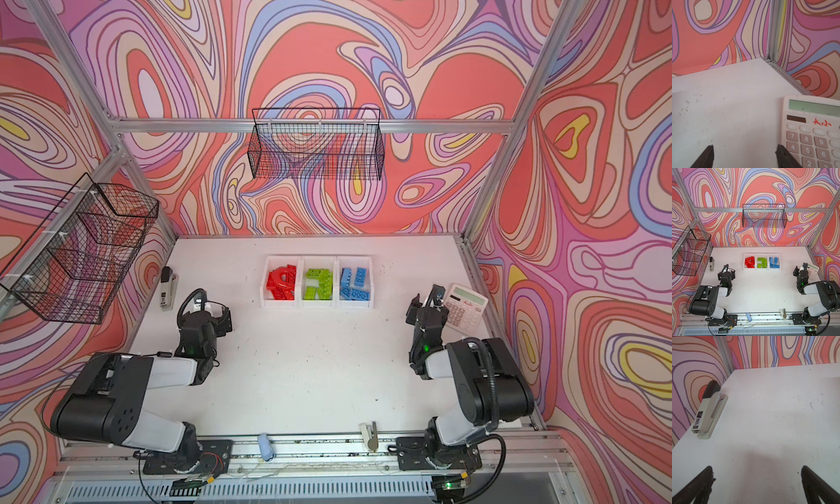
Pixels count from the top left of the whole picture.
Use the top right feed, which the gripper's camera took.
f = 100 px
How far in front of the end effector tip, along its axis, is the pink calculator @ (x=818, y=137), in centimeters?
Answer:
5.9cm ahead.
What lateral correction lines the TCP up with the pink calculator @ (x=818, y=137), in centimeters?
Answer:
Just about 12.5cm to the right.
